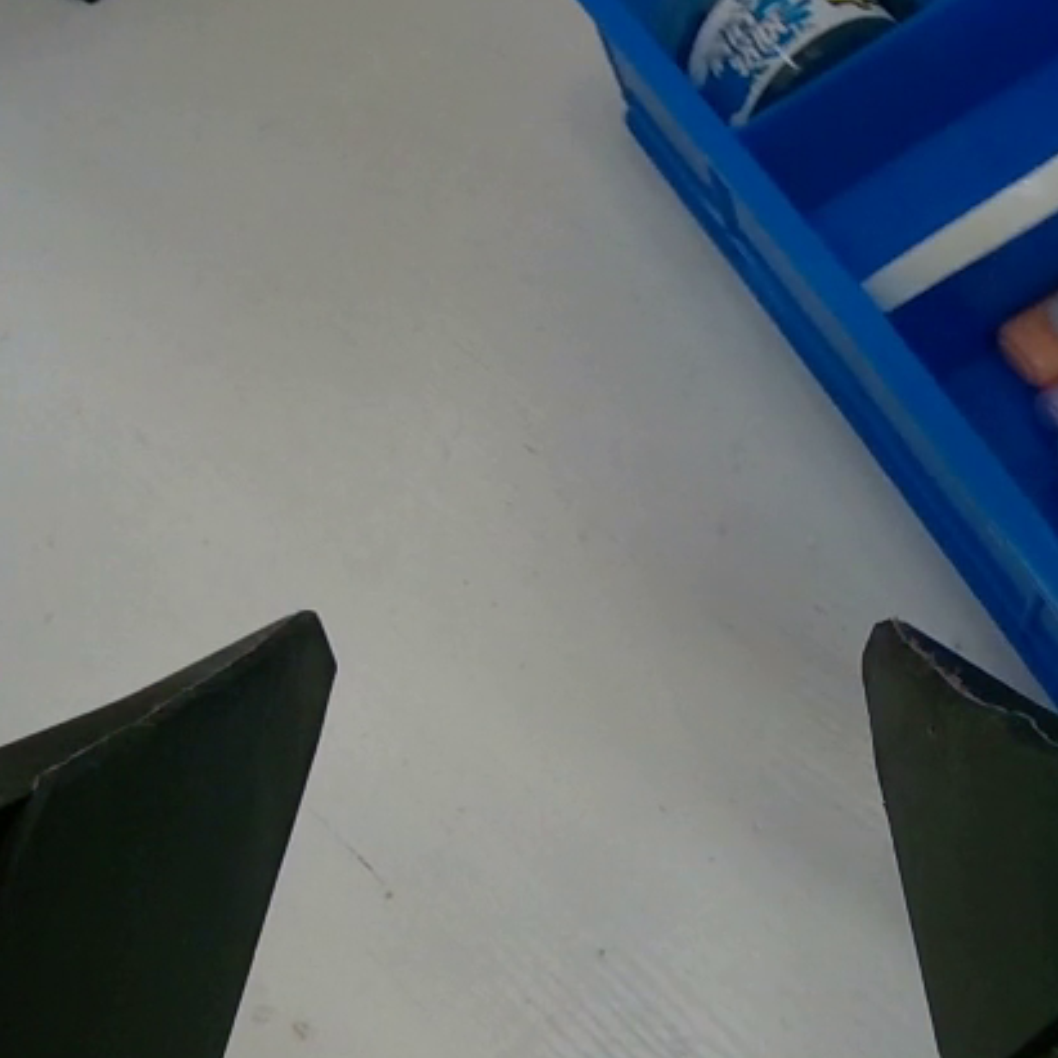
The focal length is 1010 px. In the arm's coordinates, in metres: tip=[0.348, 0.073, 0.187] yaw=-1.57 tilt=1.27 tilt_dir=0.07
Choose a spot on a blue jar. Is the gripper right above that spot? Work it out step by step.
Blue jar: pixel (765, 9)
Where the gripper would land: (743, 790)
Offset right in the picture: about 0.025 m
Offset up in the picture: about 0.224 m
Picture right, in the arm's axes = (cos(yaw), sin(yaw)) = (cos(-1.57), sin(-1.57)) = (0.001, -1.000)
Picture up, in the arm's axes = (-sin(yaw), cos(yaw)) = (1.000, 0.001)
Move = offset right * picture right + offset up * picture up = 0.025 * (0.001, -1.000) + 0.224 * (1.000, 0.001) = (0.224, -0.025) m
Target = tip + move = (0.348, 0.073) + (0.224, -0.025) = (0.572, 0.048) m
Length of the move = sqrt(0.224^2 + (-0.025)^2) = 0.225 m
Lined up (within 0.02 m)? 0.225 >= 0.02, so no
